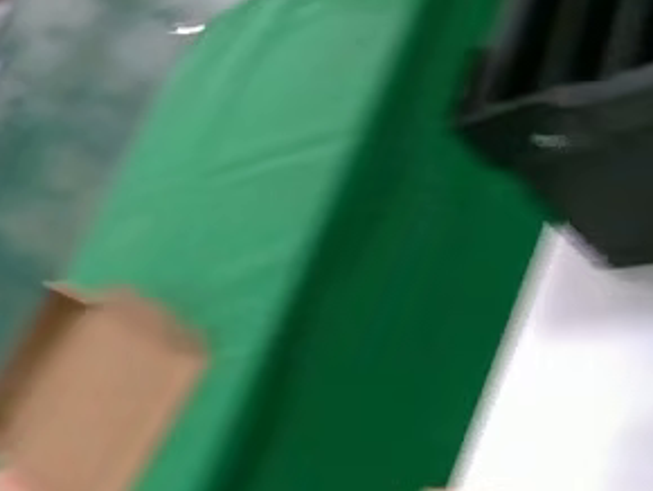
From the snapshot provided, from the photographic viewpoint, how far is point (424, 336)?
0.99m

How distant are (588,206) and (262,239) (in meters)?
0.49

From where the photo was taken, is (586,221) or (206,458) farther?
(206,458)

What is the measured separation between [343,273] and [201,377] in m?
0.18

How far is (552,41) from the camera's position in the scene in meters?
0.57

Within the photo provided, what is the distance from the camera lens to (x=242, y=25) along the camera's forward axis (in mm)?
1373

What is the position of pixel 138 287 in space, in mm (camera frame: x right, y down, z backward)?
(-247, 54, -1144)

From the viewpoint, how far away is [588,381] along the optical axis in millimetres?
578

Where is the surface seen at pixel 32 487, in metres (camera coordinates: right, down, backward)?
(-0.340, 0.282, -0.973)

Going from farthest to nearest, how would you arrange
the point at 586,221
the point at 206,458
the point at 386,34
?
1. the point at 386,34
2. the point at 206,458
3. the point at 586,221

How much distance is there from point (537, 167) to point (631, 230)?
0.259ft

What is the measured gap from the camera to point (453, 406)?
998mm

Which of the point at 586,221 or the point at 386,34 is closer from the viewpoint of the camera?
the point at 586,221

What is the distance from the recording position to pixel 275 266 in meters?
0.94

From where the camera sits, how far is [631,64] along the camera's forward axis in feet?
1.70

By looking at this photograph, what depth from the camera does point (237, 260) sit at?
3.292 ft

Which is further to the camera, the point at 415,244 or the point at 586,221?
the point at 415,244

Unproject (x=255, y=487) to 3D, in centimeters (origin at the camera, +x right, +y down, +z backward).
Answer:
(-6.9, 23.7, -85.2)

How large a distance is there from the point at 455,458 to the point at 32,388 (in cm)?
57.7

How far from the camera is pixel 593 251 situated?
59.9 centimetres

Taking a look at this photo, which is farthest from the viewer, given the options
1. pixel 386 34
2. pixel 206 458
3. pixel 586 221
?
pixel 386 34

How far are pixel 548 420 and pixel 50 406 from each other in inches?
28.11

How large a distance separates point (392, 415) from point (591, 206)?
45.6 cm
